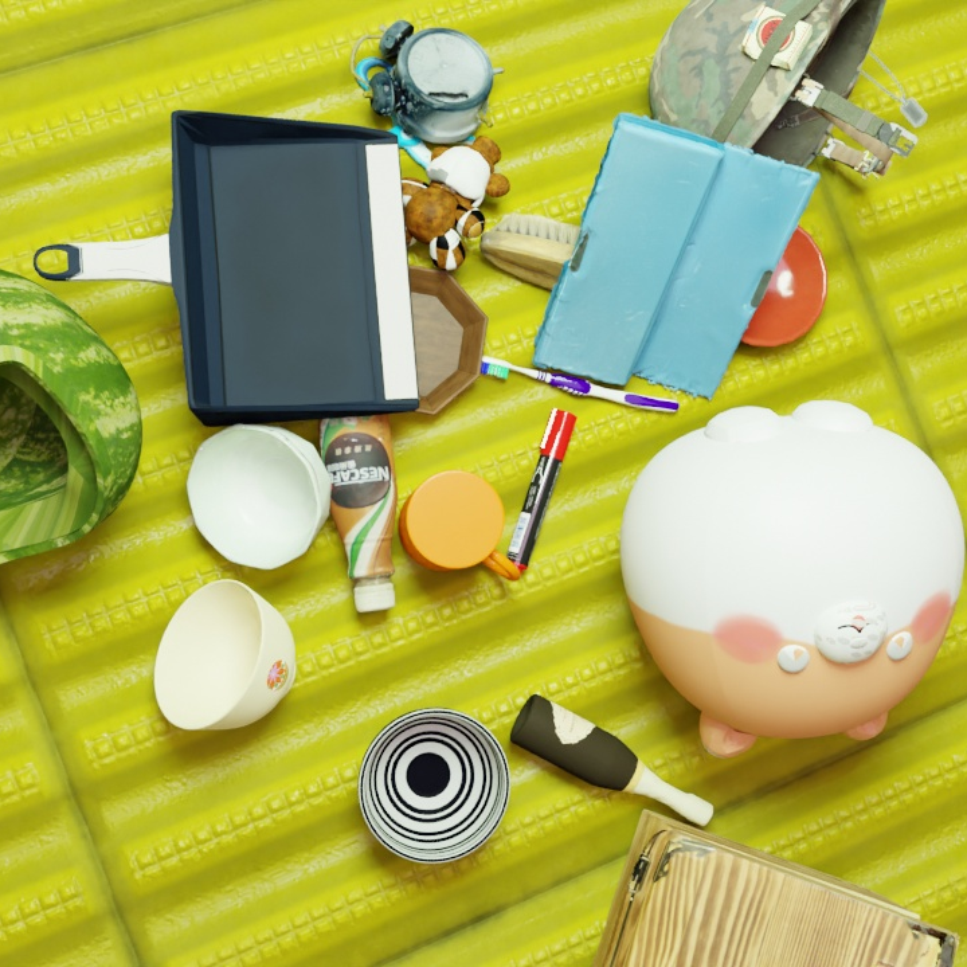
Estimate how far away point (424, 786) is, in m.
0.968
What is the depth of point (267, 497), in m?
0.961
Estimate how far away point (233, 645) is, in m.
0.937
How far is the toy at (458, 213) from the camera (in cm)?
104.5
